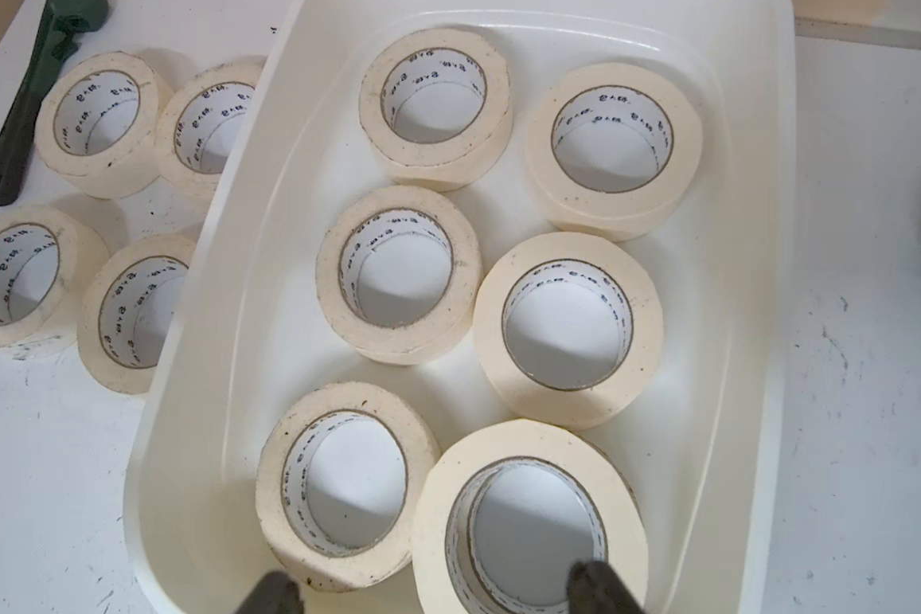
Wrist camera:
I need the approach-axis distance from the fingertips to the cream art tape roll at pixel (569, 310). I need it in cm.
27.2 centimeters
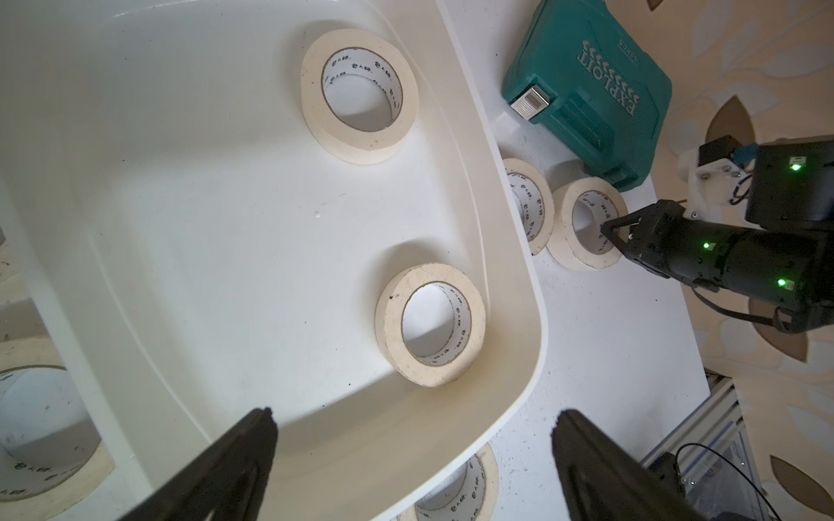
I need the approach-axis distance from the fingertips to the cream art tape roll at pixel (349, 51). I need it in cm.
28.2 centimeters
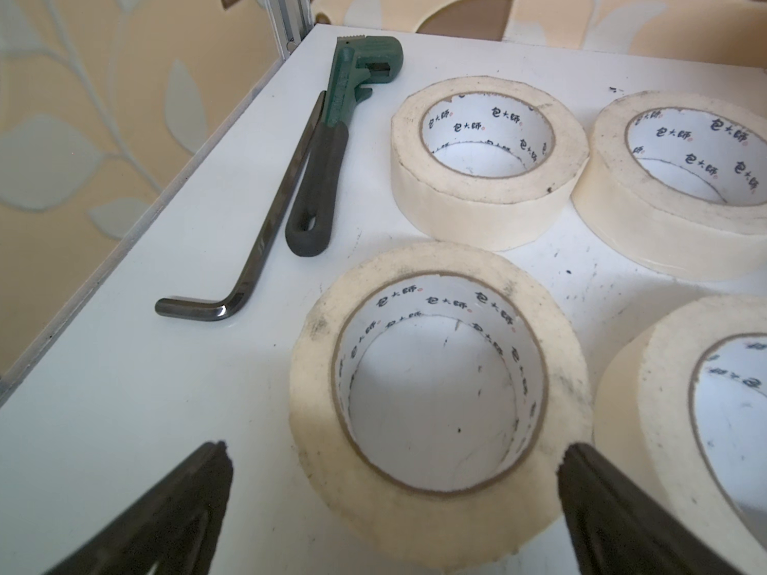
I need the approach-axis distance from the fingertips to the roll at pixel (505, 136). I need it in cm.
19.6 centimeters
